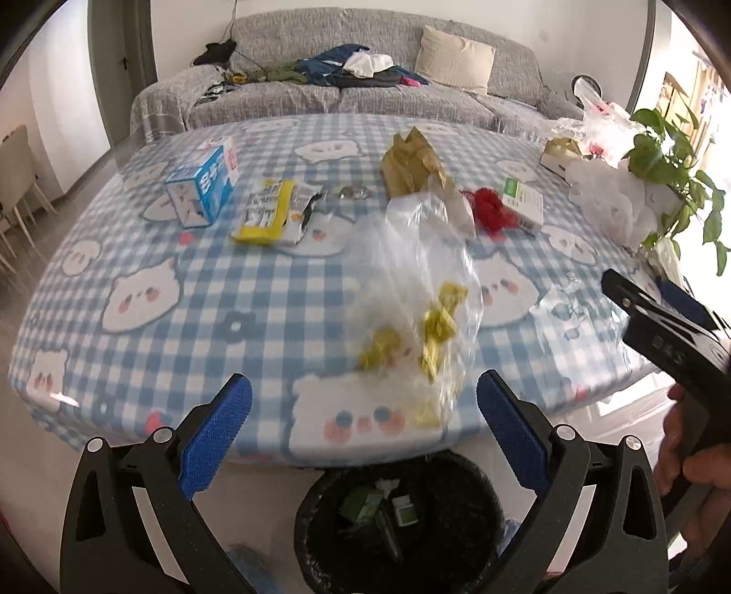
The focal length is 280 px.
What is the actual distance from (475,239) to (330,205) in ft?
0.534

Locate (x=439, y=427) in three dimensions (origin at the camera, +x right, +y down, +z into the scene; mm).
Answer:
(50, 84, 167)

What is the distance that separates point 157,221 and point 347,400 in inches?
12.24

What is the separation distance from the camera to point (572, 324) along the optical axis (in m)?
0.223

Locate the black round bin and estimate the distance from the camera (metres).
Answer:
(462, 498), 0.344 metres

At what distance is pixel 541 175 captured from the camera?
42.8 cm

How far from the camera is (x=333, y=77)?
0.893 m

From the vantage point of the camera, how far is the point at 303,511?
274 millimetres

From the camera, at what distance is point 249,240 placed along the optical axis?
250 millimetres

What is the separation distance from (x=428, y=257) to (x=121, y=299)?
0.284 meters

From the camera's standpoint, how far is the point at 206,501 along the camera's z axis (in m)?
0.441

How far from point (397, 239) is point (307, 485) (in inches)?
22.74

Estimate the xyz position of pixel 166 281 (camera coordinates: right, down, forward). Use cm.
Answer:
(-18.9, -1.8, 22.2)

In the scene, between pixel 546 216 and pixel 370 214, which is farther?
pixel 546 216

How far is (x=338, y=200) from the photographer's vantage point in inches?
11.90

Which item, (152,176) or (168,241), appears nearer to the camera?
(168,241)

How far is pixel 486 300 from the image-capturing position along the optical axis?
0.232m

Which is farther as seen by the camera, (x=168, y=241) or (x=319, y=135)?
(x=319, y=135)
